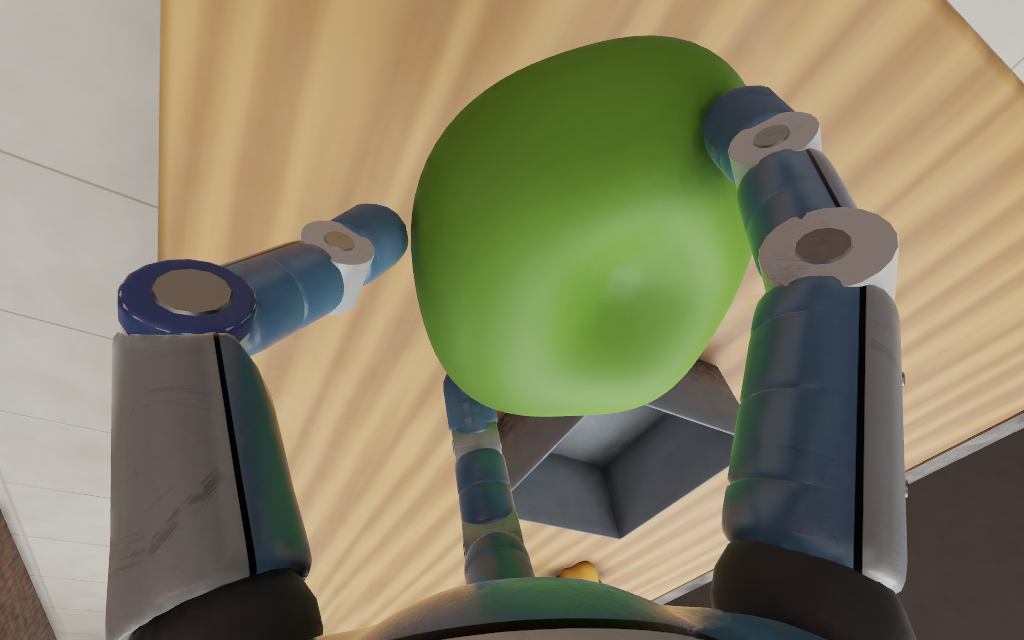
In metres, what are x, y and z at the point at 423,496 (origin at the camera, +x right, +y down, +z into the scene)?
(-0.129, 0.258, 0.620)

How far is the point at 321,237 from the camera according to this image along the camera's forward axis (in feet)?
0.31

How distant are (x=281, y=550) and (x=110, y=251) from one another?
1.67 meters

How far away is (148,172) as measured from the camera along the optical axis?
1101 mm

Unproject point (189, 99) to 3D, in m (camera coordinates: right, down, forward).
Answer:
(-0.212, -0.145, 0.278)

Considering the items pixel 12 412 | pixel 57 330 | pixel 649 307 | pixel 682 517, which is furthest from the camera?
pixel 12 412

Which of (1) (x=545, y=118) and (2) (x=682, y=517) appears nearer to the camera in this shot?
(1) (x=545, y=118)

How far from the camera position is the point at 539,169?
0.331ft

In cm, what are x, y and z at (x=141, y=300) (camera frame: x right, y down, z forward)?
(-5.5, -0.3, 6.3)

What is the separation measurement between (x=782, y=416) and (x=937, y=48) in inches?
15.24

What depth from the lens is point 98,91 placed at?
3.212ft

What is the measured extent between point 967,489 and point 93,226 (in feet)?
11.15

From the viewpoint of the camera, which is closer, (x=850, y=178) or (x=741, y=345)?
(x=850, y=178)

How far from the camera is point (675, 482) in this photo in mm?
467

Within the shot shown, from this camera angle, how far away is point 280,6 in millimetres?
250

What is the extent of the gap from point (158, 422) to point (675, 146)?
4.50 inches

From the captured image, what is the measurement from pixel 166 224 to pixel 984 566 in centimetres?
284.7

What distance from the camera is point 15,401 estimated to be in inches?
63.68

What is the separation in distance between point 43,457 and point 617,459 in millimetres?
2567

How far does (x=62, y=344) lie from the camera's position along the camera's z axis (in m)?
1.45

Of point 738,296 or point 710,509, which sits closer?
point 738,296

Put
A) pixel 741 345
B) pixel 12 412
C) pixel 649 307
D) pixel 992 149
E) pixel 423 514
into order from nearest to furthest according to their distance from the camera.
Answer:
pixel 649 307, pixel 992 149, pixel 741 345, pixel 423 514, pixel 12 412

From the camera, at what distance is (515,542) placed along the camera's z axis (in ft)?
0.40
